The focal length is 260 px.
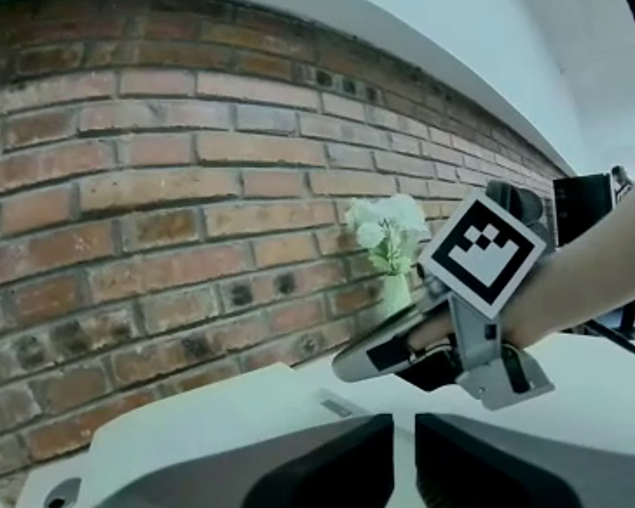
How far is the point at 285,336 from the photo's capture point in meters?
0.453

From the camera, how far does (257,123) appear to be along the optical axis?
0.455 metres

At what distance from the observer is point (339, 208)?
52.6 centimetres

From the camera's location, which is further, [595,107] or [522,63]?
[595,107]

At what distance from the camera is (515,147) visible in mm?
1050

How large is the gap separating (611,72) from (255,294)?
11.338 ft

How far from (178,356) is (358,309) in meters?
0.330

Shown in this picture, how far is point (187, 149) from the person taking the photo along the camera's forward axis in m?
0.401

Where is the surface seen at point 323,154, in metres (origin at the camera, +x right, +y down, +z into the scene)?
(0.006, -0.194, 0.515)

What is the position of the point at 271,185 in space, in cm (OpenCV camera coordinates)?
(-8.0, -11.5, 46.2)

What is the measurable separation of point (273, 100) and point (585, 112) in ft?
10.801

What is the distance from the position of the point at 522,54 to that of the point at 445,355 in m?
1.467

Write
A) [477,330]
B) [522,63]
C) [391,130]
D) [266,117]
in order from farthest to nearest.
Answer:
1. [522,63]
2. [391,130]
3. [266,117]
4. [477,330]

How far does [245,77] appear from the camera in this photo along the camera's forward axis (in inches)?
17.51

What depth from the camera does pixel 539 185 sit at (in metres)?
1.254

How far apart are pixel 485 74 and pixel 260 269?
0.842 metres

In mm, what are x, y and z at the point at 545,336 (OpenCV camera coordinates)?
(161, 58, 137)

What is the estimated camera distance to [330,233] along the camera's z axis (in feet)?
1.679

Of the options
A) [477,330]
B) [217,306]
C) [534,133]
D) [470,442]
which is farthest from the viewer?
[534,133]

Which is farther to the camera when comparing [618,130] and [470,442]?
[618,130]

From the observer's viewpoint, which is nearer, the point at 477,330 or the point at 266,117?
the point at 477,330

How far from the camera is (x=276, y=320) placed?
449mm

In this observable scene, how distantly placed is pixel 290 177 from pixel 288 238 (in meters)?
0.109
